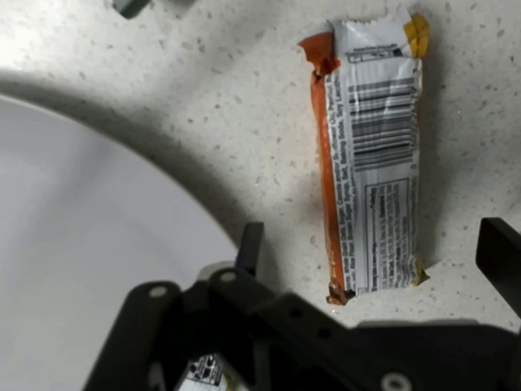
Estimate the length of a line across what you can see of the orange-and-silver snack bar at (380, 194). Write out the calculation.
Physical size ~ 10.9 cm
Endpoints: (362, 22), (391, 288)
Size in the image = sqrt((391 - 362)**2 + (288 - 22)**2) = 268 px
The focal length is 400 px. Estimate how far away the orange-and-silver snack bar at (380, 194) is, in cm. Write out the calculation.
Distance from the camera = focal length * physical size / size in the image = 400 * 10.9 / 268 = 16.3 cm
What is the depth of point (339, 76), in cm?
14.0
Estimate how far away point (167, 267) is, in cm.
18.8
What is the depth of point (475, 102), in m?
0.169
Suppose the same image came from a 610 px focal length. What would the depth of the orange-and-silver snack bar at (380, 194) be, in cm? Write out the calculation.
Distance from the camera = focal length * physical size / size in the image = 610 * 10.9 / 268 = 24.8 cm
